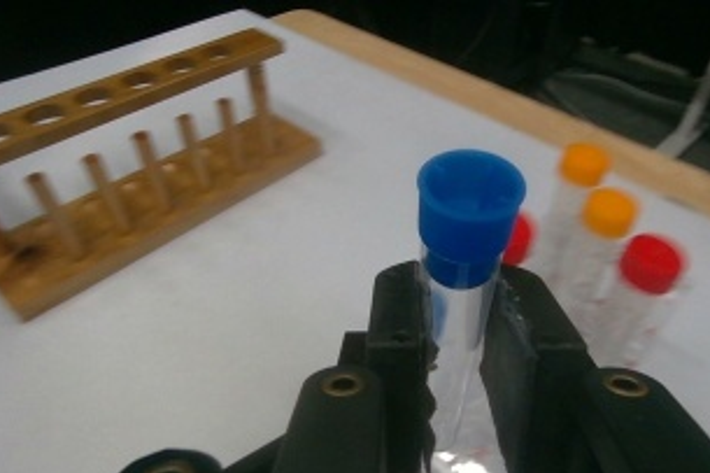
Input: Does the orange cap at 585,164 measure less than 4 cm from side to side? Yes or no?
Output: yes
